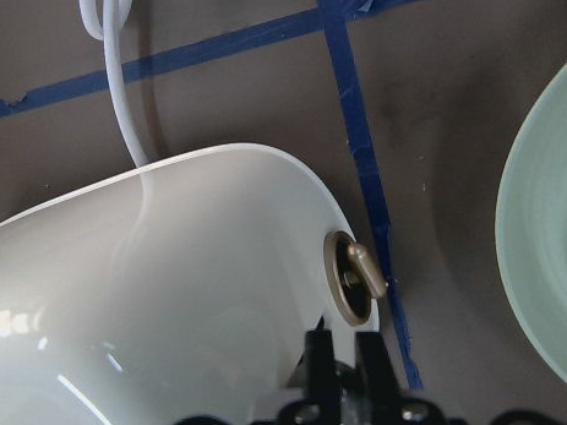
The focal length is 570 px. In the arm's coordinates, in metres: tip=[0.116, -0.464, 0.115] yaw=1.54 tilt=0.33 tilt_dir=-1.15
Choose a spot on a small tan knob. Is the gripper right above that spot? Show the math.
Small tan knob: pixel (349, 278)
Going straight down, the gripper lands at: (398, 229)
Gap right in the picture ≈ -0.013 m
Gap up in the picture ≈ -0.005 m
Picture right, in the arm's axes = (cos(yaw), sin(yaw)) = (cos(1.54), sin(1.54)) = (0.031, 1.000)
Picture up, in the arm's axes = (-sin(yaw), cos(yaw)) = (-1.000, 0.031)
Move = gap right × picture right + gap up × picture up = -0.013 × (0.031, 1.000) + (-0.005) × (-1.000, 0.031) = (0.005, -0.013) m
Target = tip + move = (0.116, -0.464) + (0.005, -0.013) = (0.121, -0.477) m
Distance to move = √(0.005² + (-0.013)²) = 0.014 m
Lined up (within 0.02 m)? 0.014 < 0.02, so yes
